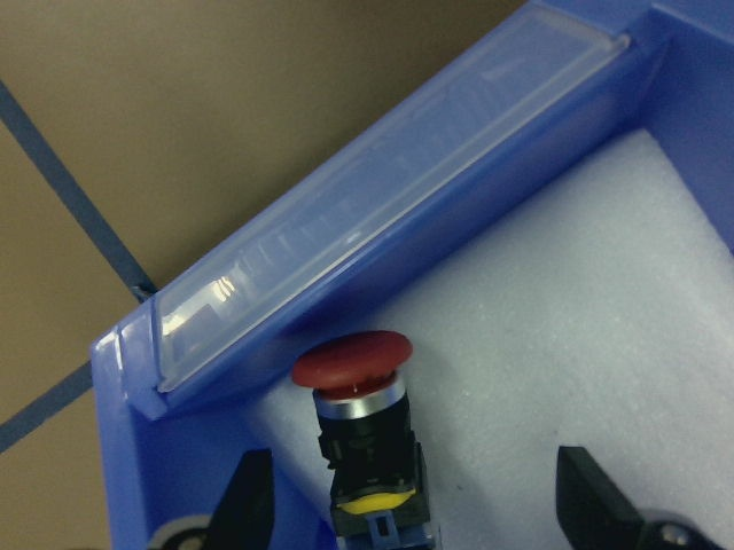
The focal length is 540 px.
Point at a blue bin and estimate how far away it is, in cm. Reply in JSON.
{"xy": [569, 75], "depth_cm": 13.8}
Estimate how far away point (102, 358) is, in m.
0.164
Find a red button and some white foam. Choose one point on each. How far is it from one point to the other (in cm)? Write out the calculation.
Red button: at (356, 363), depth ≈ 15.6 cm
White foam: at (577, 327), depth ≈ 19.3 cm
Gap across the image ≈ 7.9 cm
Depth gap = 19.3 − 15.6 = 3.7 cm
Straight-line distance = √(gap across the image² + depth gap²) = √(7.9² + 3.7²) = 8.7 cm
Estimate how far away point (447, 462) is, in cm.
20.6
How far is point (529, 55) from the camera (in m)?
0.144
